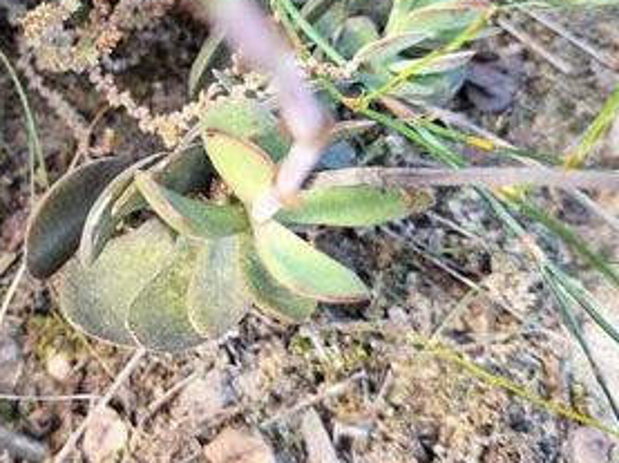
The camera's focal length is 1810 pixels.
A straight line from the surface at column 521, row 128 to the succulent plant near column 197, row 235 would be one hundred forty-four millimetres long.
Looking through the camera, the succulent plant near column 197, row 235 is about four hundred eighty-one millimetres away.
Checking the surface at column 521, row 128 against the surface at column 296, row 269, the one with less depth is the surface at column 296, row 269.
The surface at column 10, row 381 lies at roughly five hundred thirty-five millimetres from the camera.
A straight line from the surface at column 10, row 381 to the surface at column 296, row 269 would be one hundred seven millimetres long.
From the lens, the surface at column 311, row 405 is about five hundred twenty millimetres away.
